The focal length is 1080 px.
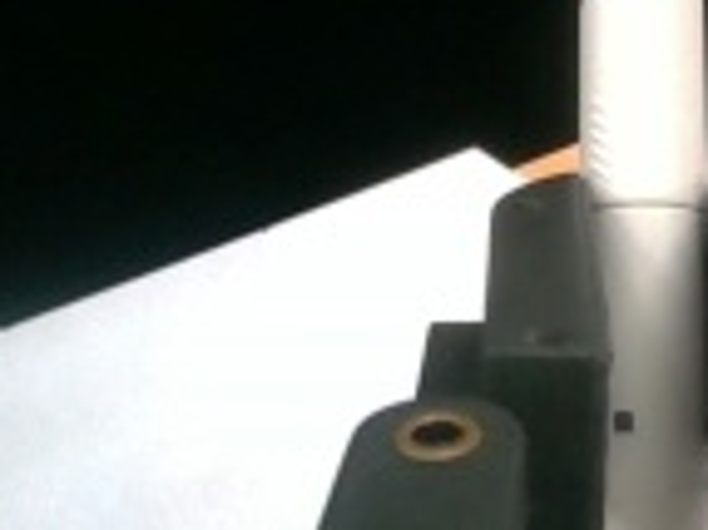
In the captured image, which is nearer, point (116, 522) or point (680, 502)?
point (680, 502)

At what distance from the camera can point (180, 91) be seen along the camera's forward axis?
0.911 metres

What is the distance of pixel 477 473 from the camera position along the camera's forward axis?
0.066 metres

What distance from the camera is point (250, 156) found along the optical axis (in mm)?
967

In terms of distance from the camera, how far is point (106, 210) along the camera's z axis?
91.4 cm

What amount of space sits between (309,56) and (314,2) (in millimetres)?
48

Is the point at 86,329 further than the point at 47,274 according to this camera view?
No

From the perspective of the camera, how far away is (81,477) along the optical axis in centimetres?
42.2

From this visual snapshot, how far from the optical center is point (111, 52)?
0.867m

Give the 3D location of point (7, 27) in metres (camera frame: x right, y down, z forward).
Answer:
(-0.243, -0.172, 0.819)

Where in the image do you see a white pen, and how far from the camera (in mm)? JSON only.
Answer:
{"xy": [646, 111], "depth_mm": 94}

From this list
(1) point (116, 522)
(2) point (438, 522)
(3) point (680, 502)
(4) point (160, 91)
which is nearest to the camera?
(2) point (438, 522)

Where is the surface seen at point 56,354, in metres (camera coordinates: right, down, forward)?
(-0.124, 0.037, 0.495)

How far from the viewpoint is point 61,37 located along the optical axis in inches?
33.18

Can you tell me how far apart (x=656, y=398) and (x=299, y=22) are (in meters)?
0.883

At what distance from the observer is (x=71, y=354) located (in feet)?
1.618

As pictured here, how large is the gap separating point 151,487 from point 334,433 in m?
0.067

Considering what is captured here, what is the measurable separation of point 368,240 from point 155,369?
11.9cm
